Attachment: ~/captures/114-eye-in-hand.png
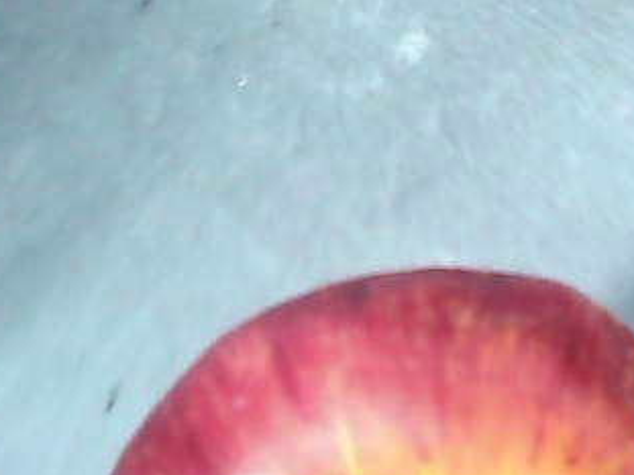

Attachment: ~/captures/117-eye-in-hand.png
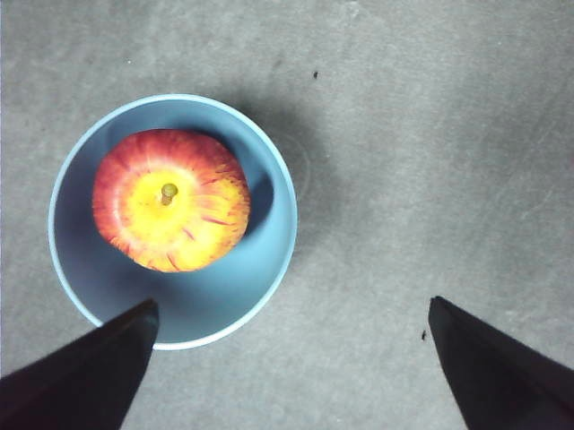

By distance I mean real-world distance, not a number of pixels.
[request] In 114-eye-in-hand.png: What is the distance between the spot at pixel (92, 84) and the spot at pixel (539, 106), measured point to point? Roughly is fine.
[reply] 13 centimetres
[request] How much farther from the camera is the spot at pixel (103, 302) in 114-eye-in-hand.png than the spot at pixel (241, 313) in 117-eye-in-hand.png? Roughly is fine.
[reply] 9 centimetres
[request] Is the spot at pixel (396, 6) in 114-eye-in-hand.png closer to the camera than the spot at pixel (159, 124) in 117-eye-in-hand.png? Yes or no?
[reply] no
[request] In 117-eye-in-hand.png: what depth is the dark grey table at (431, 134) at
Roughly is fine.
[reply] 24 centimetres
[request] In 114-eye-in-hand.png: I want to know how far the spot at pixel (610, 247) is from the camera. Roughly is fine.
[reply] 24 centimetres
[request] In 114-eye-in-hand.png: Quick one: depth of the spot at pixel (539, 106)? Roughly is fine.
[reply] 26 centimetres
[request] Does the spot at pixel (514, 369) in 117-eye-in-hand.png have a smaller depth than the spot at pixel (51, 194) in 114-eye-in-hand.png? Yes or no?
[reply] yes
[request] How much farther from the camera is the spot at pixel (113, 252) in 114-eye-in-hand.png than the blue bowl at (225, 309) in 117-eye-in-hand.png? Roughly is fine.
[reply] 8 centimetres
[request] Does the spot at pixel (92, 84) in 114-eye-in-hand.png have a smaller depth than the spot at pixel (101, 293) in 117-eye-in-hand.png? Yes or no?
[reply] no
